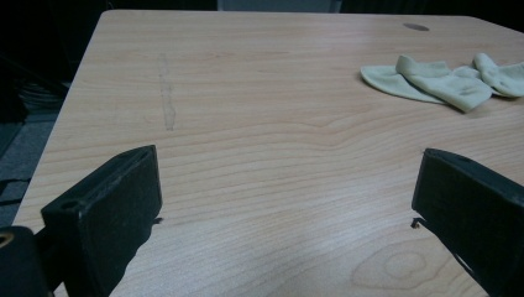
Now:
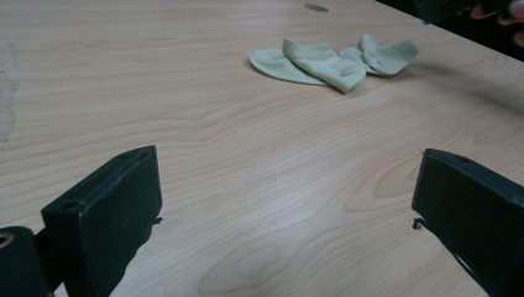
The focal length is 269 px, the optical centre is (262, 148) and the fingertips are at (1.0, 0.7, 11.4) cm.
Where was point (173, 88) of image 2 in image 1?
[294, 96]
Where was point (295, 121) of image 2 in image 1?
[417, 136]
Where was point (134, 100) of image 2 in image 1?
[263, 105]
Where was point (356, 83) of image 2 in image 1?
[480, 103]
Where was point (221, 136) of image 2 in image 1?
[347, 143]
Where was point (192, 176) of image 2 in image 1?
[326, 176]
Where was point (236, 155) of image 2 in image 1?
[364, 162]
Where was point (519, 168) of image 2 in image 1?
out of view
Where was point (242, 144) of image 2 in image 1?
[368, 152]
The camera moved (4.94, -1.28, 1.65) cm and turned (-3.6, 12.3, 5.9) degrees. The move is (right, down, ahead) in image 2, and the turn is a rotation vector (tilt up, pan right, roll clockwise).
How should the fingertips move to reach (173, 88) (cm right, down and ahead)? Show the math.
In image 1: (294, 96)
Lens distortion: small
Without the rotation = (294, 96) rotated by (3.6, -12.3, -5.9) degrees = (230, 78)
Disparity in x = 230 - 173 = 57 px
Pixels from centre = 230 - 262 = -32 px
Depth = (focal length * move right - pixels from centre * move ahead) / disparity = (269 * 4.94 - (-32) * 1.65) / 57 = (1328.86 - (-52.8)) / 57 = 1381.66 / 57 = 24.2 cm
Right of the camera = (x - centre x) * depth / focal length = (173 - 262) * 24.2 / 269 = -8.0 cm
Down from the camera = (y - centre y) * depth / focal length = (88 - 148) * 24.2 / 269 = -5.4 cm
From the fingertips = (right, down, depth) - fingertips = (-8.0, -5.4, 24.2) - (1.0, 0.7, 11.4) = (-9.0, -6.1, 12.8) cm
Would closing now pinch that exact spot? no
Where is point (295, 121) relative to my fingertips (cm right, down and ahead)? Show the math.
In image 1: (417, 136)
Lens distortion: small
Without the rotation = (417, 136) rotated by (3.6, -12.3, -5.9) degrees = (346, 109)
Disparity in x = 346 - 295 = 51 px
Pixels from centre = 346 - 262 = 84 px
Depth = (focal length * move right - pixels from centre * move ahead) / disparity = (269 * 4.94 - 84 * 1.65) / 51 = (1328.86 - 138.6) / 51 = 1190.26 / 51 = 23.3 cm
Right of the camera = (x - centre x) * depth / focal length = (295 - 262) * 23.3 / 269 = 2.9 cm
Down from the camera = (y - centre y) * depth / focal length = (121 - 148) * 23.3 / 269 = -2.3 cm
From the fingertips = (right, down, depth) - fingertips = (2.9, -2.3, 23.3) - (1.0, 0.7, 11.4) = (1.9, -3.0, 11.9) cm
Would closing now pinch that exact spot? no
